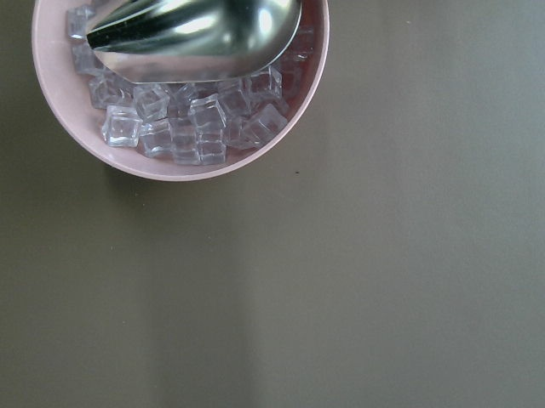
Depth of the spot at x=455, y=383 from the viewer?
About 350 mm.
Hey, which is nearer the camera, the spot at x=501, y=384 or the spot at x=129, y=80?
The spot at x=129, y=80.
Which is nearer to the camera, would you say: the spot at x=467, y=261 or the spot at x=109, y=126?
The spot at x=109, y=126.
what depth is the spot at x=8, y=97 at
About 373 mm.
